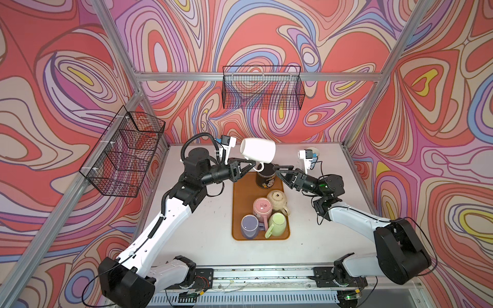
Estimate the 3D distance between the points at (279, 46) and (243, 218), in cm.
78.5
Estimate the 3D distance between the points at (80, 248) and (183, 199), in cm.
45.2
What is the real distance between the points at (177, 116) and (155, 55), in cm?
32.6
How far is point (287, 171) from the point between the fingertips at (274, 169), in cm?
5.8
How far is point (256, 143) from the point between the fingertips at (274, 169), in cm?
12.7
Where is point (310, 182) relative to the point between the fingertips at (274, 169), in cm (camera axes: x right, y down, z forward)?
12.1, 4.4, -2.0
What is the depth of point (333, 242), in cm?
84.4
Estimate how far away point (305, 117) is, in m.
1.130
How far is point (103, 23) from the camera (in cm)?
72.5
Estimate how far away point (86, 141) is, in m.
0.653
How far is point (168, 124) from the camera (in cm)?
114.7
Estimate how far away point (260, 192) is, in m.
1.005
